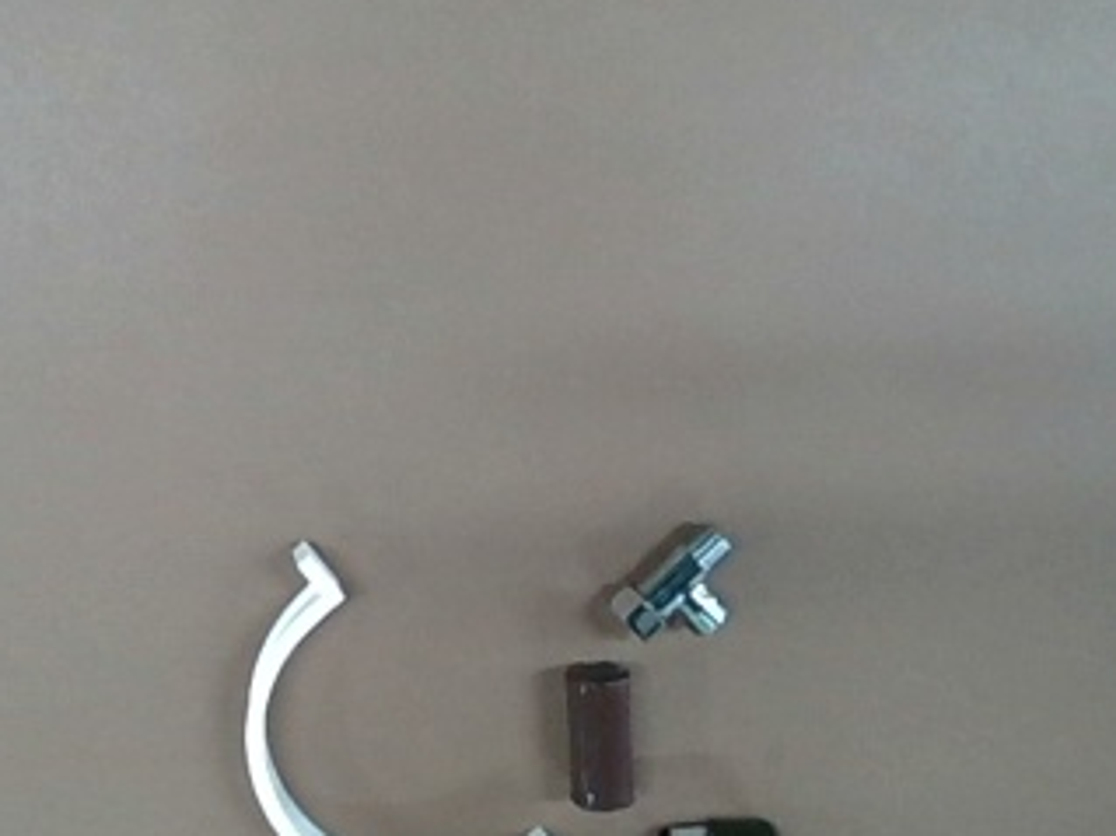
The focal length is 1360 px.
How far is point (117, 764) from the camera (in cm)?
62.1
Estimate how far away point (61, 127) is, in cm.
58.9
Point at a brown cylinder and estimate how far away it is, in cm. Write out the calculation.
Pixel: (599, 690)
Edges: (595, 661), (604, 808)
Size in pixels = sqrt((604 - 595)^2 + (808 - 661)^2) = 147 px
True size ≈ 6.5 cm
Depth = focal length * true size / size in pixels = 1360 * 6.5 / 147 = 60.1 cm
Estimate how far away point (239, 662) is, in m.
0.619
